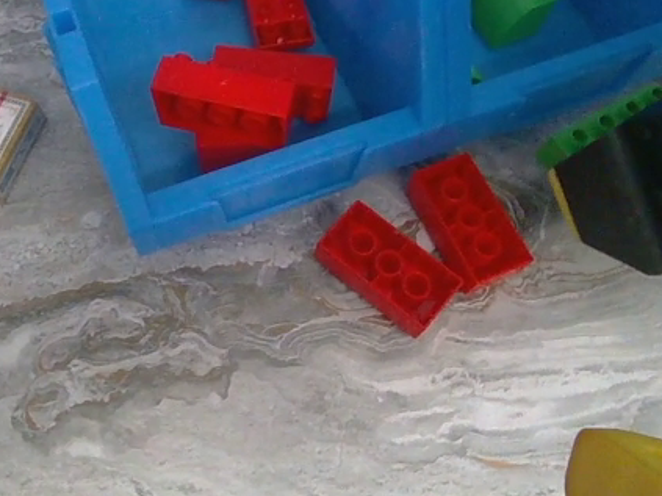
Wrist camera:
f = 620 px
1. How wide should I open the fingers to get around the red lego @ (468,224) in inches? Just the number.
1.4
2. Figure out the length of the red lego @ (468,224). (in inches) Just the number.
2.5
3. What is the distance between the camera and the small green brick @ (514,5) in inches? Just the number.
13.3
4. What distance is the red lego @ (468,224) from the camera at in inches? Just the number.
11.9
